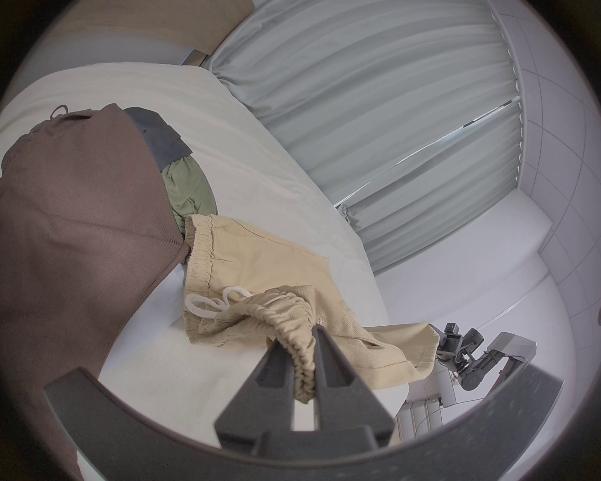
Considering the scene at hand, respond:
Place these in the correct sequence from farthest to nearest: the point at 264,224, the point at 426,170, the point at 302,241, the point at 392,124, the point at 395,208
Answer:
the point at 395,208, the point at 426,170, the point at 392,124, the point at 302,241, the point at 264,224

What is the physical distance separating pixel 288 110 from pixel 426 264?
2.263m

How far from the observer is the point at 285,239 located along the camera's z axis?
1.368 feet

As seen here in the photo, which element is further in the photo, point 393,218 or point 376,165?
point 393,218

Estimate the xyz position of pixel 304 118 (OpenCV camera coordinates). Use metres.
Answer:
(0.029, -0.796, 0.908)

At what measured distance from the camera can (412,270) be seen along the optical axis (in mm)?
1869

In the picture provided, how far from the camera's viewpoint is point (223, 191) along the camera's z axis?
0.322 meters

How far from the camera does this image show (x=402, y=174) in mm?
1167

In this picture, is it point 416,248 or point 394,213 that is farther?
point 416,248

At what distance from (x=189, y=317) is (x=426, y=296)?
238.3 centimetres

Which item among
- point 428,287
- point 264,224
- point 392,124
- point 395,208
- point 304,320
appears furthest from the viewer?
point 428,287

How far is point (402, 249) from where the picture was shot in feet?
6.075

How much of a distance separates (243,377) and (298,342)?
0.191m

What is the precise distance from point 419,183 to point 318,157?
932 mm

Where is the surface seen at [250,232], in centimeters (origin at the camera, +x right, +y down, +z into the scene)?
(-9.5, -1.6, 30.6)

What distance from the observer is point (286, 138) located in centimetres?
100.0

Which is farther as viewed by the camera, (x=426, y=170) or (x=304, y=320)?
(x=426, y=170)

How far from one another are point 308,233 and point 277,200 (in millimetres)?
162

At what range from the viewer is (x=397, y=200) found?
4.444 ft

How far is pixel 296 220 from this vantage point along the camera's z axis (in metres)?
0.554

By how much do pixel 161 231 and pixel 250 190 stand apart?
0.951ft

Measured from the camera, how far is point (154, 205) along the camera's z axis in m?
0.146

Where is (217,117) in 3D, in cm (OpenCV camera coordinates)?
(-28.6, -42.7, 44.1)
